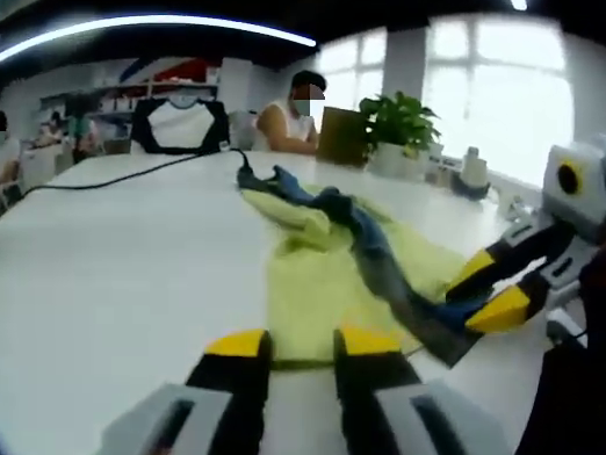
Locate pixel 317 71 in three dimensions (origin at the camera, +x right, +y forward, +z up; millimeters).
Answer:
(263, 3769, 2848)

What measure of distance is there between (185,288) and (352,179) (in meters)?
0.602

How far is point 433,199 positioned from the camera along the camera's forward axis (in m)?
0.596

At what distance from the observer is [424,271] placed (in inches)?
7.90

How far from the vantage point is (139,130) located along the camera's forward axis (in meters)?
0.818

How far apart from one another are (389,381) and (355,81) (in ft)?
12.548

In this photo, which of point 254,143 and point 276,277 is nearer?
point 276,277

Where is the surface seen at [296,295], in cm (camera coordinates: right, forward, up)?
(-0.4, 16.1, -4.6)

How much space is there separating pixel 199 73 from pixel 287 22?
7.218 feet

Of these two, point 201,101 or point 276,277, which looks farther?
point 201,101

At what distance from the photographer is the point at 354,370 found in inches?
3.17

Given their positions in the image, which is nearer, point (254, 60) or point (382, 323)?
point (382, 323)

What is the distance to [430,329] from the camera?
5.22 inches

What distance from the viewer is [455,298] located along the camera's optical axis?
15.5cm

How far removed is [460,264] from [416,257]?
0.193ft

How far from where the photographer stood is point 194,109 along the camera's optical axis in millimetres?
980

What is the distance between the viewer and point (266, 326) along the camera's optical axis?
13.3cm
